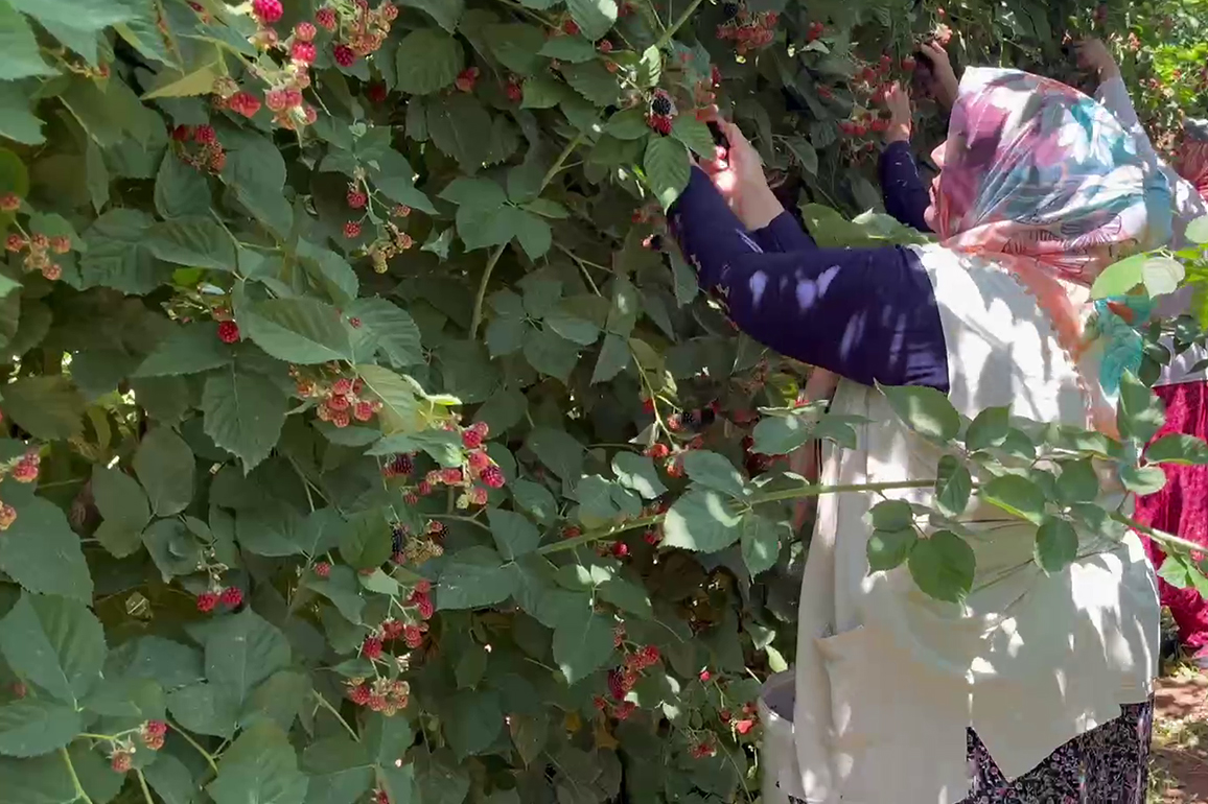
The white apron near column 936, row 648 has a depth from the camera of 2.86 meters.
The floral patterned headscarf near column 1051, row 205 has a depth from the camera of 2.81 meters.
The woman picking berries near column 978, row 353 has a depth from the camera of 2.78 meters.
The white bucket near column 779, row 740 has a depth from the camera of 2.97 meters.
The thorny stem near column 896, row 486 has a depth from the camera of 2.48 meters.
